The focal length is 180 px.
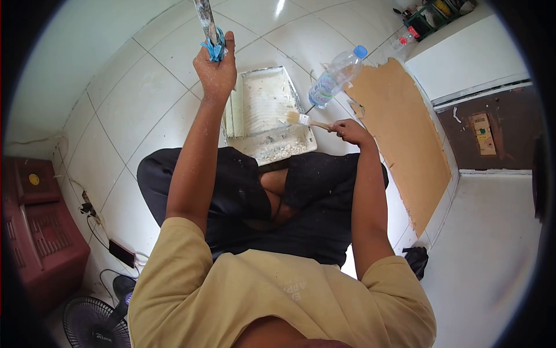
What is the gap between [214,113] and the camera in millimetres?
311

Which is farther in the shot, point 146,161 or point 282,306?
point 146,161

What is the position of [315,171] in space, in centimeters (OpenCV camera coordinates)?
(11.3, -1.9, 49.2)

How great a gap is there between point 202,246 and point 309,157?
0.38 m

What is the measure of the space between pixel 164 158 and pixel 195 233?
0.20m

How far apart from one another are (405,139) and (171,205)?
98.8 centimetres

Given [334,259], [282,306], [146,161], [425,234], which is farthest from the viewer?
[425,234]

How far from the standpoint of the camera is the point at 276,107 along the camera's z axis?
60.0cm

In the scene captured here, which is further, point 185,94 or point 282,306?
point 185,94

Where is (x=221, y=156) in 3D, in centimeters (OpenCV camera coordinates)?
(-14.7, -5.9, 47.1)

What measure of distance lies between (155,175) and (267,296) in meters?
0.33

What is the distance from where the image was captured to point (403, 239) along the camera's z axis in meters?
0.77

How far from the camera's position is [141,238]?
53.0 centimetres

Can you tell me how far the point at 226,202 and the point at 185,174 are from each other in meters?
0.15

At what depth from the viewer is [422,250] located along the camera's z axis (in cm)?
74.5

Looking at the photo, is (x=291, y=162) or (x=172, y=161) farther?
(x=291, y=162)

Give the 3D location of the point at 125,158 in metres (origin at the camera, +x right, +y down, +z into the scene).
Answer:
(-0.601, -0.079, 0.526)

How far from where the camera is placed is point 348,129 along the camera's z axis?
47.8 centimetres

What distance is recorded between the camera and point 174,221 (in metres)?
0.29

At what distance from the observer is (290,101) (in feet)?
1.99

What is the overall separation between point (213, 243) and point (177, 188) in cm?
18.2

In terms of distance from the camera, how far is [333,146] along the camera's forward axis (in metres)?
0.66

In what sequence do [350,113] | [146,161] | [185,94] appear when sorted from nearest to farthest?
[146,161] < [185,94] < [350,113]
